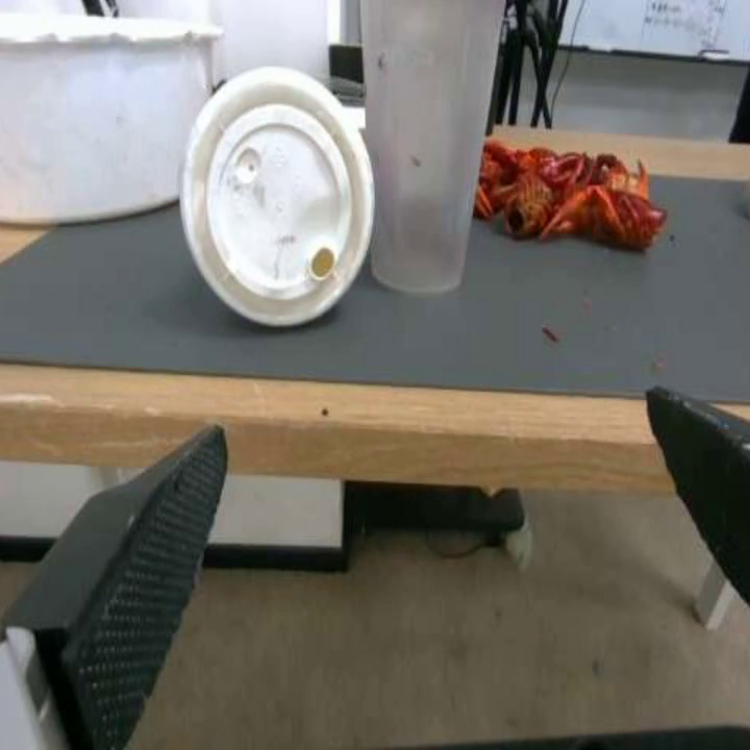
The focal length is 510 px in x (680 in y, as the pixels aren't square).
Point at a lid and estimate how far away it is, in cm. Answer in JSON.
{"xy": [276, 196], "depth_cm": 22.7}
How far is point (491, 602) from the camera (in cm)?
111.2
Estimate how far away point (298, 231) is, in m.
0.23
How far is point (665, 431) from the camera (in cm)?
11.0
